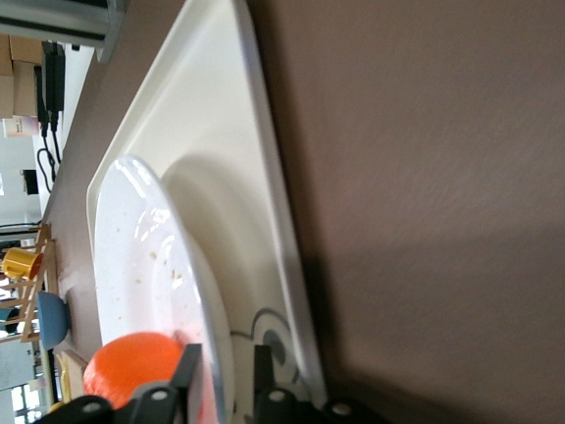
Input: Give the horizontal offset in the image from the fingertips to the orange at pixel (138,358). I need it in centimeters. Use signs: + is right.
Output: -5.3
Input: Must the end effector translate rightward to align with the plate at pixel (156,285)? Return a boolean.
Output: false
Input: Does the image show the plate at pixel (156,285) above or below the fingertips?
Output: above
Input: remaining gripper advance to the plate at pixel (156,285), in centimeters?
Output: 10.7
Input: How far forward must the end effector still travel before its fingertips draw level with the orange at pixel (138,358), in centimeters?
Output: 4.5
